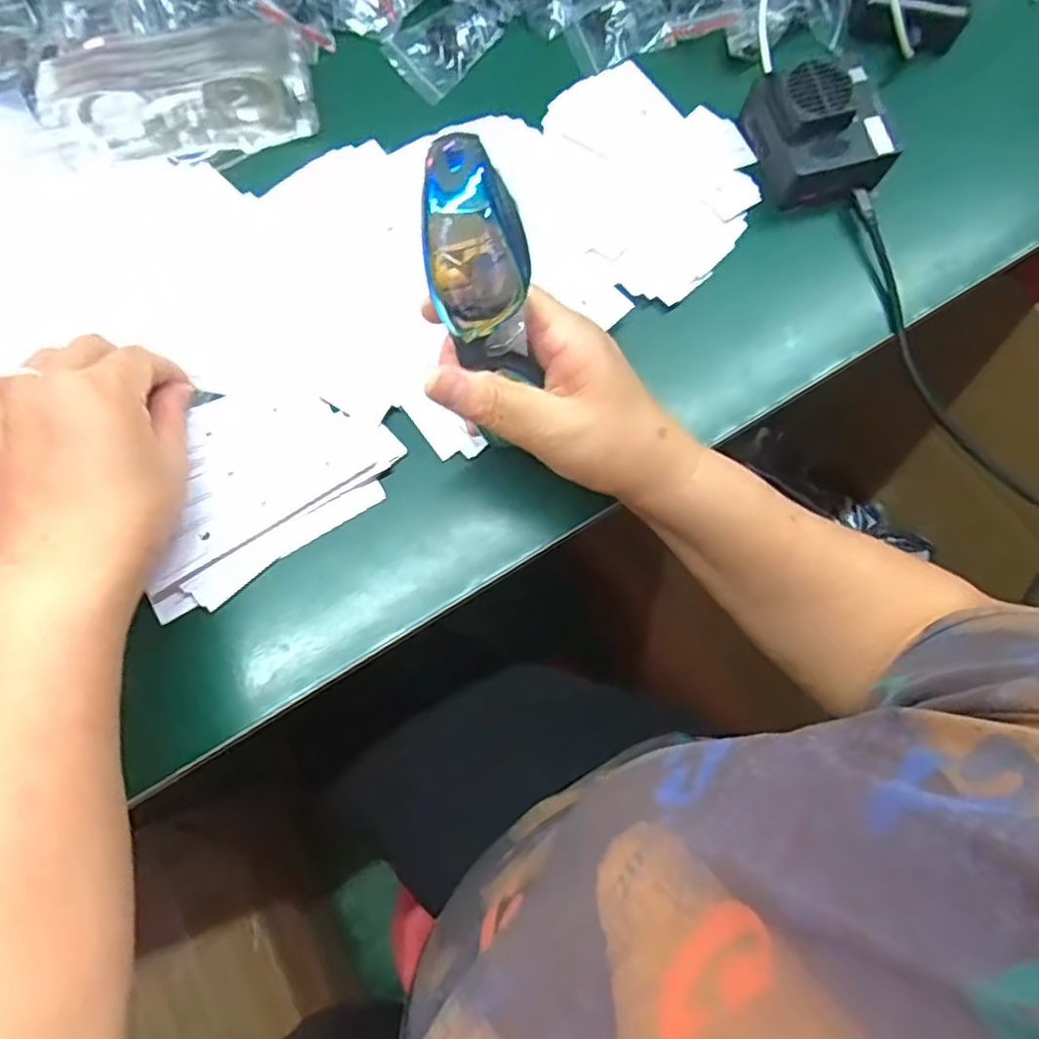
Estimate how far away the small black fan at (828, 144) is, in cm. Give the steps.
Endpoints: (754, 153), (885, 109)
Actual size ~ 8.4 cm
Apparent size = sqrt((885 - 754)**2 + (153 - 109)**2) = 138 px
Focal length ~ 670 px
Depth = focal length * actual size / apparent size = 670 * 8.4 / 138 = 40.8 cm
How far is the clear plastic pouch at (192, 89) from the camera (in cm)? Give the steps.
Endpoints: (33, 87), (313, 87)
Actual size ~ 17.4 cm
Apparent size = 313 - 33 = 280 px
Depth = focal length * actual size / apparent size = 670 * 17.4 / 280 = 41.6 cm
